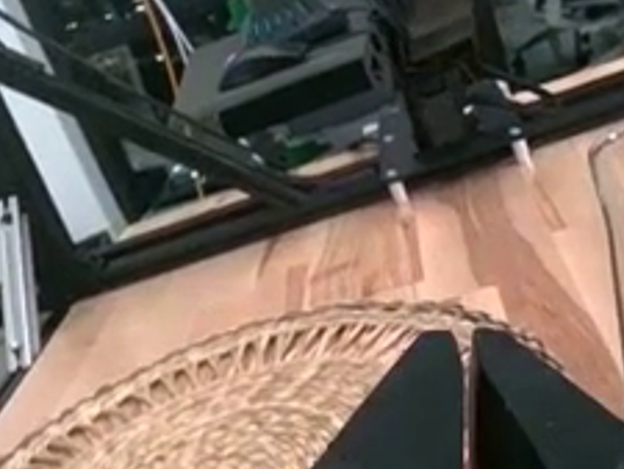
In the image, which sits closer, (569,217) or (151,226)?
(569,217)

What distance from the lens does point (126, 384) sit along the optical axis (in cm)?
61.0

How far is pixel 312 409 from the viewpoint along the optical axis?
489mm

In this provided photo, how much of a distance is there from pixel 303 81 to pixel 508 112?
1.370ft

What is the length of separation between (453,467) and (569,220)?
551 millimetres

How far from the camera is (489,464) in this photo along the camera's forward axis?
0.279 ft

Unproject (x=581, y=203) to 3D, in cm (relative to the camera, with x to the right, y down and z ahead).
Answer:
(18.8, -2.1, 61.2)

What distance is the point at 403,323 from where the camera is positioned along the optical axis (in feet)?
1.78

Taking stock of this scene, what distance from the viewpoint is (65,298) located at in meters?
0.83

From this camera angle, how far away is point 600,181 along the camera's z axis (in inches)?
24.42

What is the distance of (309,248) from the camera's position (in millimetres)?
731

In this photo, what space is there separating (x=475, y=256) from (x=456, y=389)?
52.4 cm

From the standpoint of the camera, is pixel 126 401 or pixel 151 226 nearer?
pixel 126 401

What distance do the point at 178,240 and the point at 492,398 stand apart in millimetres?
770

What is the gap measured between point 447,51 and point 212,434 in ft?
1.15

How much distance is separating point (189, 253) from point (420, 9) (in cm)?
30.4

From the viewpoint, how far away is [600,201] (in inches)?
23.41

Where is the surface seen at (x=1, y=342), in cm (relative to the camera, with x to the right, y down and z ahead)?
(-27.5, 9.6, 82.4)

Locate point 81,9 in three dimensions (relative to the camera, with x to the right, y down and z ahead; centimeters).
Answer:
(-93.2, -92.1, 371.8)

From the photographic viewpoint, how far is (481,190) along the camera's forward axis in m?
0.71
